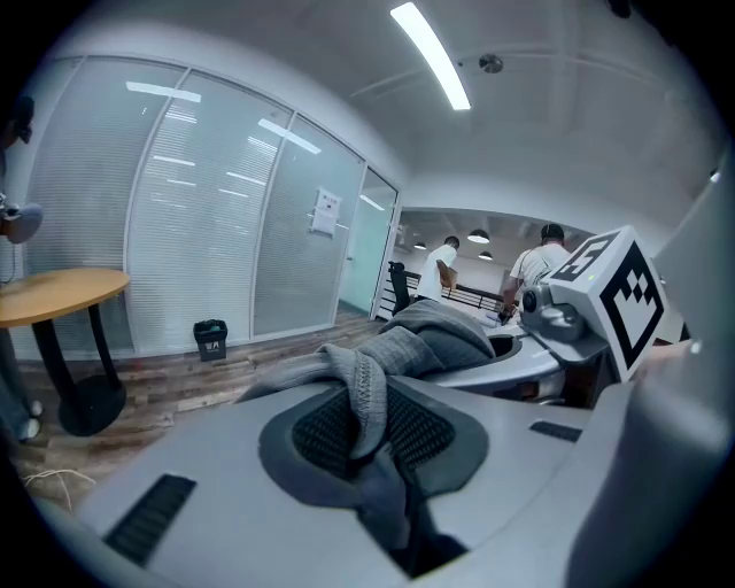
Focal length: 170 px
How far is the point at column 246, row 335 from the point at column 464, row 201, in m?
3.3
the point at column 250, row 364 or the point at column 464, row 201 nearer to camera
point at column 250, row 364
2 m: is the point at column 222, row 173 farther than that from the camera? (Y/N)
N
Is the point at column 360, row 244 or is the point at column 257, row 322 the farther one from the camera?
point at column 360, row 244
